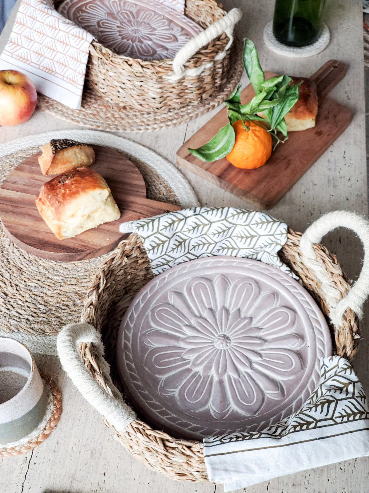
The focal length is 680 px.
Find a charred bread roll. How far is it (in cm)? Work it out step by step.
Pixel: (76, 202)
Edge pixels: (38, 209), (112, 197)
Size in the image = √((112 - 38)² + (209 - 197)²) = 75 px
Real size ≈ 9.1 cm
Distance from the camera = focal length · real size / size in the image = 680 · 9.1 / 75 = 82.5 cm
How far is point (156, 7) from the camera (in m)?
1.087
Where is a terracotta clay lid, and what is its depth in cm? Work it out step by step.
Pixel: (221, 348)
Edge pixels: (118, 367), (327, 327)
Size in the image = √((327 - 118)² + (367 - 327)²) = 213 px
Real size ≈ 23.8 cm
Distance from the camera = focal length · real size / size in the image = 680 · 23.8 / 213 = 76.0 cm
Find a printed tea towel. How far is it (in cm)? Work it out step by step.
Pixel: (210, 236)
Edge pixels: (119, 229), (286, 236)
Size in the image = √((286 - 119)² + (236 - 229)²) = 167 px
Real size ≈ 19.2 cm
Distance from the camera = focal length · real size / size in the image = 680 · 19.2 / 167 = 78.2 cm
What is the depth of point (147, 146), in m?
0.985
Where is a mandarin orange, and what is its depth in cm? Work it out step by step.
Pixel: (250, 145)
Edge pixels: (245, 169), (255, 122)
Size in the image = √((255 - 245)² + (169 - 122)²) = 48 px
Real size ≈ 6.2 cm
Distance from the camera = focal length · real size / size in the image = 680 · 6.2 / 48 = 87.8 cm
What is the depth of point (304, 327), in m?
0.764
